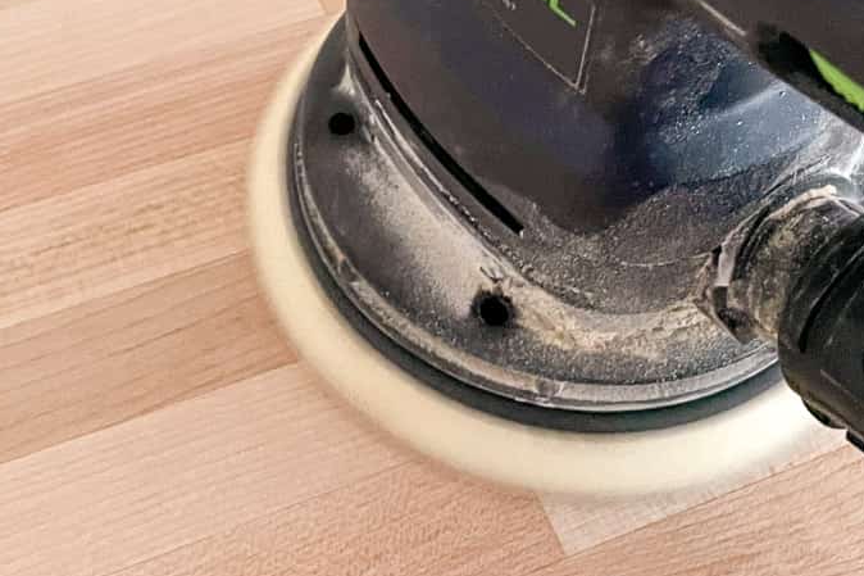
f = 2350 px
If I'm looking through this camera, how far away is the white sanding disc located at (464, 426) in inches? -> Around 17.6 in
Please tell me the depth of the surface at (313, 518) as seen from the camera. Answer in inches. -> Around 17.2 in
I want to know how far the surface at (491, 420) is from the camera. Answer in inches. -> Around 17.7 in
